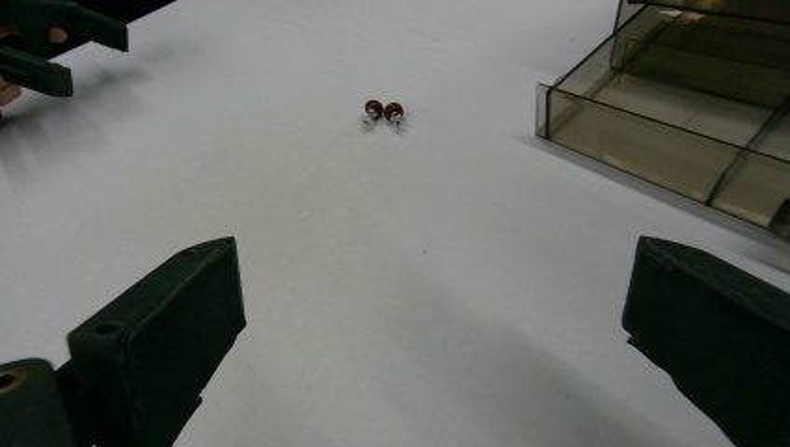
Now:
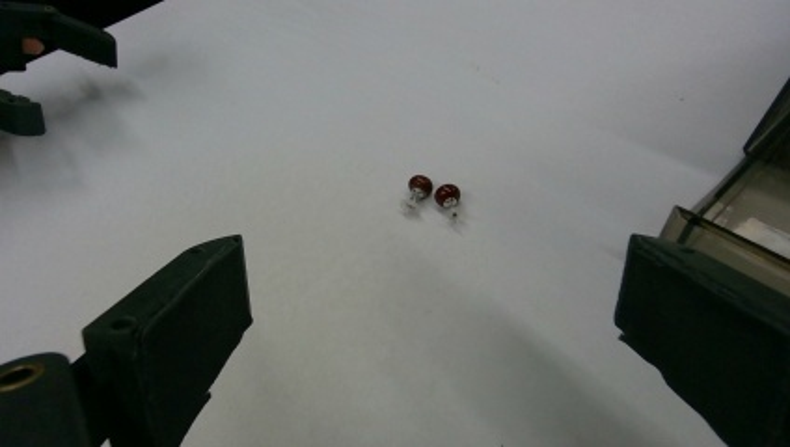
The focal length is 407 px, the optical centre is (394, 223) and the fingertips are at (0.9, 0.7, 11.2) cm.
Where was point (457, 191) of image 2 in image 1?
[400, 108]
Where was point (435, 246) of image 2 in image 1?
[386, 151]
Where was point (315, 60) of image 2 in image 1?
[293, 39]
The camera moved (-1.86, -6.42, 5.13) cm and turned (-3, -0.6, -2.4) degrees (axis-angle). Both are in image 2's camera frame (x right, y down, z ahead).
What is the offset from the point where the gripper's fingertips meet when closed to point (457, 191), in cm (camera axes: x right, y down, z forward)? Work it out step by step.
In image 1: (400, 108)
Lens distortion: small
Without the rotation = (400, 108) rotated by (3, 0.6, 2.4) degrees = (410, 85)
Parallax in y = 85 - 191 = -106 px
Pixels from centre = 85 - 223 = -138 px
Depth = (focal length × move down - pixels from centre × move ahead) / parallax = (407 × (-6.42) - (-138) × 5.13) / (-106) = (-2612.94 - (-707.94)) / (-106) = -1905 / (-106) = 18.0 cm
Right of the camera = (x - centre x) × depth / focal length = (457 - 394) × 18.0 / 407 = 2.8 cm
Down from the camera = (y - centre y) × depth / focal length = (191 - 223) × 18.0 / 407 = -1.4 cm
Offset = (right, down, depth) - fingertips = (2.8, -1.4, 18.0) - (0.9, 0.7, 11.2) = (1.9, -2.1, 6.8) cm
Between the fingers? no
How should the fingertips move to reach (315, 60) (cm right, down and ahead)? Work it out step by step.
In image 1: (293, 39)
Lens distortion: small
Without the rotation = (293, 39) rotated by (3, 0.6, 2.4) degrees = (303, 9)
Parallax in y = 9 - 60 = -51 px
Pixels from centre = 9 - 223 = -214 px
Depth = (focal length × move down - pixels from centre × move ahead) / parallax = (407 × (-6.42) - (-214) × 5.13) / (-51) = (-2612.94 - (-1097.82)) / (-51) = -1515.12 / (-51) = 29.7 cm
Right of the camera = (x - centre x) × depth / focal length = (315 - 394) × 29.7 / 407 = -5.8 cm
Down from the camera = (y - centre y) × depth / focal length = (60 - 223) × 29.7 / 407 = -11.9 cm
Offset = (right, down, depth) - fingertips = (-5.8, -11.9, 29.7) - (0.9, 0.7, 11.2) = (-6.7, -12.6, 18.5) cm
Between the fingers? no
